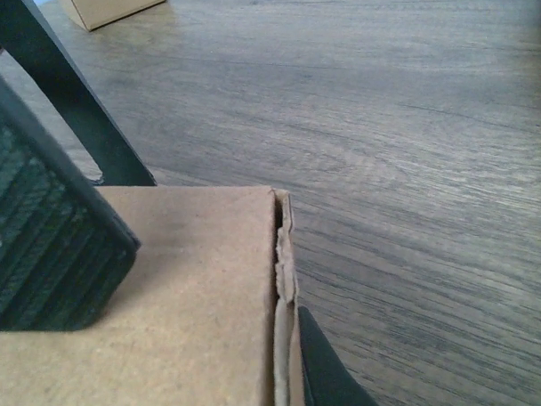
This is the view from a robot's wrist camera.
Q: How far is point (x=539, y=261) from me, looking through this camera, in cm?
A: approx. 14.6 centimetres
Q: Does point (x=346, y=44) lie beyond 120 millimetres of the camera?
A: yes
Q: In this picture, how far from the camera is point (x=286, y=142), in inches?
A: approx. 8.8 inches
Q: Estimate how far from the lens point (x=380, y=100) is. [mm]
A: approx. 238 millimetres
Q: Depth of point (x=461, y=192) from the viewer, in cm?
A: approx. 17.6 centimetres
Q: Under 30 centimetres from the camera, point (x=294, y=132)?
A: yes
